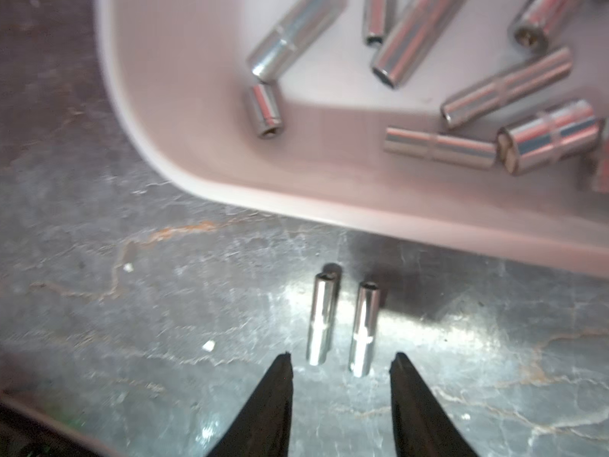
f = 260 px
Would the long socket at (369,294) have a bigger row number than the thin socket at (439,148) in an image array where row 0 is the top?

Yes

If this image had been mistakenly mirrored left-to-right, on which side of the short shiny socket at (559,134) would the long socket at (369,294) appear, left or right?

Right

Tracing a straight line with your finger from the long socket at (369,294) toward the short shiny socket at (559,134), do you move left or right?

Right

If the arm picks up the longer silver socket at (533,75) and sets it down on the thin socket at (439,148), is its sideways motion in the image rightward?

No

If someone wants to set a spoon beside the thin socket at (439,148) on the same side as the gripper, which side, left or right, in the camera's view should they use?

Left

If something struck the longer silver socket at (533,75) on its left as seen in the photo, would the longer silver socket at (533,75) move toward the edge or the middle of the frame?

The edge

